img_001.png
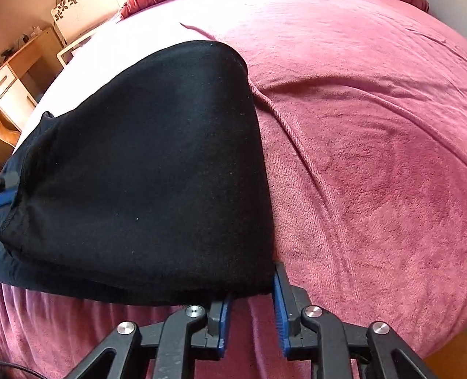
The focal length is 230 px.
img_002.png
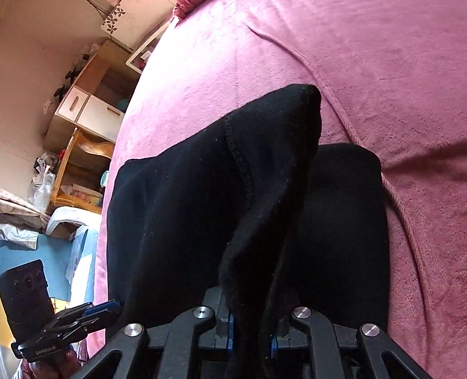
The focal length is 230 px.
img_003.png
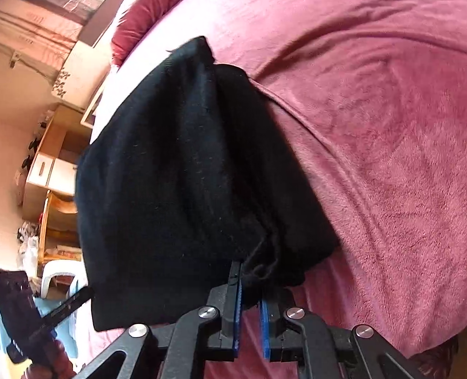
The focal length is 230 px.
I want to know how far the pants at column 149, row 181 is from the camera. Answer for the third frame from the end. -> About 116 millimetres
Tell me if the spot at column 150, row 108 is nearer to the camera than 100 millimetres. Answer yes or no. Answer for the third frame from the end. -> No
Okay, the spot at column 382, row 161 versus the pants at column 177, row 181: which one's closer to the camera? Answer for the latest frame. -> The spot at column 382, row 161
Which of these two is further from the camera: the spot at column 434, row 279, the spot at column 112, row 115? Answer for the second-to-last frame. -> The spot at column 112, row 115
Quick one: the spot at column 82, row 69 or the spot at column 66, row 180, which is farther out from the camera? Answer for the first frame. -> The spot at column 82, row 69
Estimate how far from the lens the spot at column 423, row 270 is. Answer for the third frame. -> About 76 millimetres
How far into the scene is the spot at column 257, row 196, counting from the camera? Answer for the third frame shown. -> About 120 millimetres
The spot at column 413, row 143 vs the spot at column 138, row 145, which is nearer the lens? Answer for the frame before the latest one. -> The spot at column 413, row 143
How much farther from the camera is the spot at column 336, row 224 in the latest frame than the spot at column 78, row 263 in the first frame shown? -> 25 millimetres
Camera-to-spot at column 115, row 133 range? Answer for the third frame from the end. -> About 136 millimetres
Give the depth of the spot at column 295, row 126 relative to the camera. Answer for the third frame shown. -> About 154 millimetres
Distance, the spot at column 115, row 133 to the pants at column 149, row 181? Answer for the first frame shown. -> About 54 millimetres
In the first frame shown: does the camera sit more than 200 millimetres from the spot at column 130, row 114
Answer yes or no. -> No
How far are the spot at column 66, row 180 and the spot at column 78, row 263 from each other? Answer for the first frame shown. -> About 71 millimetres
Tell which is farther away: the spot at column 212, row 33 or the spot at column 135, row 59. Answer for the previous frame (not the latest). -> The spot at column 135, row 59
